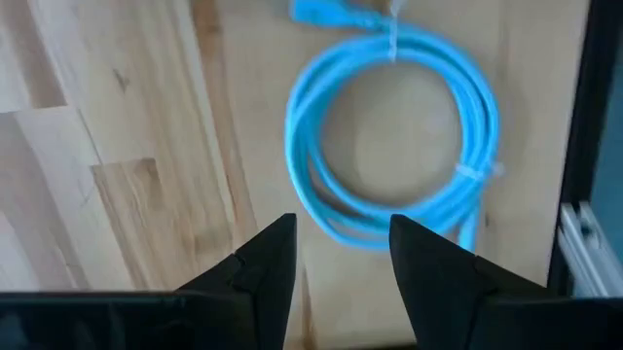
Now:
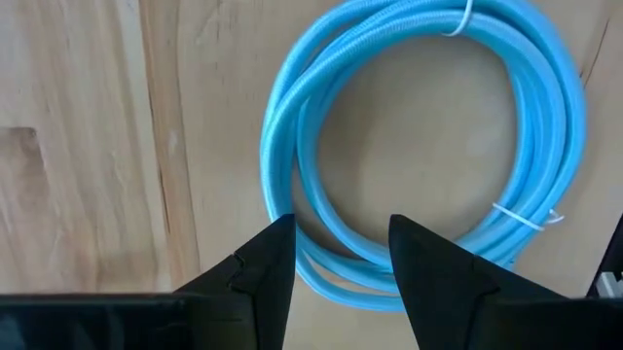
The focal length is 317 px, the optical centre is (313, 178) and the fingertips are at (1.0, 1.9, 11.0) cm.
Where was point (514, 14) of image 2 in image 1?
[429, 45]
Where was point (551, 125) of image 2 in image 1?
[474, 113]
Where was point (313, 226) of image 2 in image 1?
[328, 196]
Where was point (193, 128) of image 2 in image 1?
[243, 143]
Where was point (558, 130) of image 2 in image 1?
[478, 117]
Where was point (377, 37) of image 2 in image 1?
[342, 73]
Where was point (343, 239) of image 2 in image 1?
[350, 203]
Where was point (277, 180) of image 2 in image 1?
[299, 171]
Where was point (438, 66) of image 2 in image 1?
[393, 81]
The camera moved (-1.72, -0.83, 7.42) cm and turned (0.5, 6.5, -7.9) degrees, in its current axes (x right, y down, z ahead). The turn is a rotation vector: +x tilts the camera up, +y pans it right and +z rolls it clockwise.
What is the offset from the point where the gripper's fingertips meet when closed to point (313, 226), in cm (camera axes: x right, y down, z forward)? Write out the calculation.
Match in image 1: (328, 196)
Lens distortion: small
Corrected for the turn = (328, 196) rotated by (-0.5, -6.5, 7.9) degrees = (289, 198)
Disparity in y = 198 - 226 = -28 px
Pixels from centre = 198 - 178 = 20 px
Depth = (focal length × move down - pixels from centre × move ahead) / disparity = (317 × (-0.83) - 20 × 7.42) / (-28) = (-263.11 - 148.4) / (-28) = -411.51 / (-28) = 14.7 cm
Right of the camera = (x - centre x) × depth / focal length = (313 - 313) × 14.7 / 317 = 0.0 cm
Down from the camera = (y - centre y) × depth / focal length = (226 - 178) × 14.7 / 317 = 2.2 cm
Offset = (right, down, depth) - fingertips = (0.0, 2.2, 14.7) - (1.0, 1.9, 11.0) = (-1.0, 0.3, 3.7) cm
If I closed now, would that point be between the fingertips? no
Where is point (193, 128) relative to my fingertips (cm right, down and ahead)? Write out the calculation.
Match in image 1: (243, 143)
Lens distortion: small
Corrected for the turn = (243, 143) rotated by (-0.5, -6.5, 7.9) degrees = (210, 133)
Disparity in x = 210 - 193 = 17 px
Pixels from centre = 210 - 313 = -103 px
Depth = (focal length × move right - pixels from centre × move ahead) / disparity = (317 × (-1.72) - (-103) × 7.42) / 17 = (-545.24 - (-764.26)) / 17 = 219.02 / 17 = 12.9 cm
Right of the camera = (x - centre x) × depth / focal length = (193 - 313) × 12.9 / 317 = -4.9 cm
Down from the camera = (y - centre y) × depth / focal length = (128 - 178) × 12.9 / 317 = -2.0 cm
Offset = (right, down, depth) - fingertips = (-4.9, -2.0, 12.9) - (1.0, 1.9, 11.0) = (-5.9, -3.9, 1.9) cm
If I closed now, would that point be between the fingertips? no
